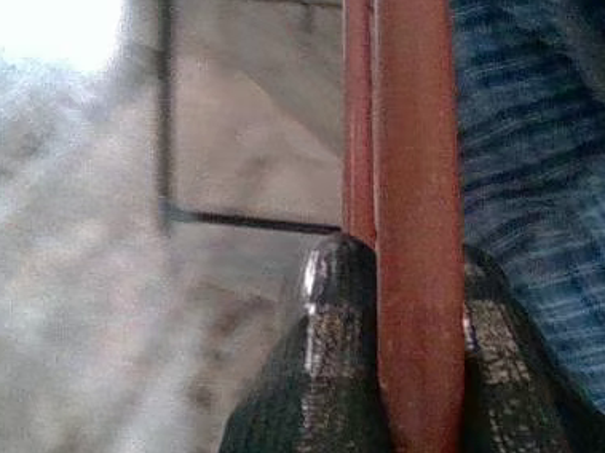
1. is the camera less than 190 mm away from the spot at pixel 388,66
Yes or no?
Yes
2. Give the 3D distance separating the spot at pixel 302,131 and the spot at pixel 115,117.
About 316 mm
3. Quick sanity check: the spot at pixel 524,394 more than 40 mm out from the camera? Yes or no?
Yes
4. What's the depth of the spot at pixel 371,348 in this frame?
About 66 mm
